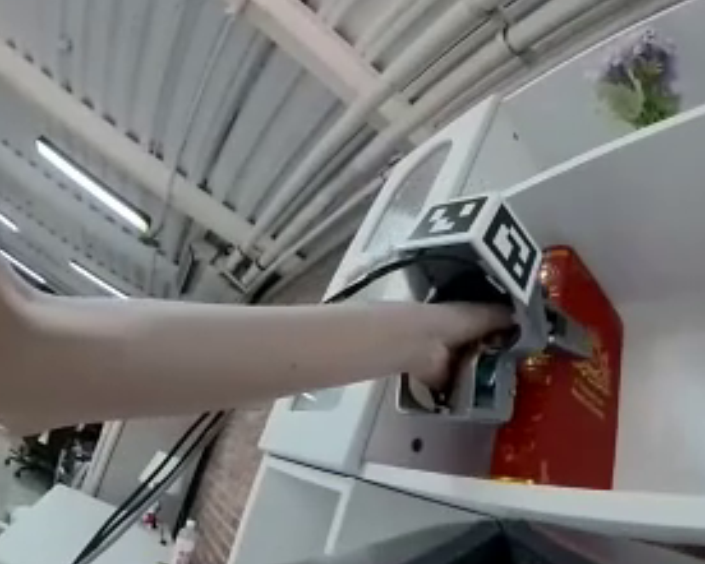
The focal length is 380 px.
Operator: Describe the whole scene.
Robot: An arm reaches across the view, holding a gripper device with black-and-white square markers against a red item in white shelving. A plant with flowers sits on a shelf at the upper right. Pipes and strip lights run along the ceiling of the room behind.
Operator: How far from the small plant at (639, 77) is the spot at (208, 289) (m)?
Robot: 4.34
Operator: What's the distance to the spot at (701, 327) from the camera position (m)?
Robot: 0.32
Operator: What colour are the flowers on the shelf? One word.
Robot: Purple
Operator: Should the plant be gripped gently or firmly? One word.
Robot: Gently
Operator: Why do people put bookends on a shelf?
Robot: To keep books upright
